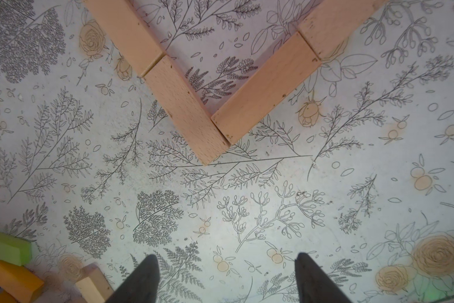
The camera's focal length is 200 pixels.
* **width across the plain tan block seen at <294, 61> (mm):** 29
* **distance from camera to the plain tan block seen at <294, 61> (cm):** 15.0
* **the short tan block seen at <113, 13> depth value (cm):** 16.4
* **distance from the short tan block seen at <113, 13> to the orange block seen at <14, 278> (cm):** 31.9
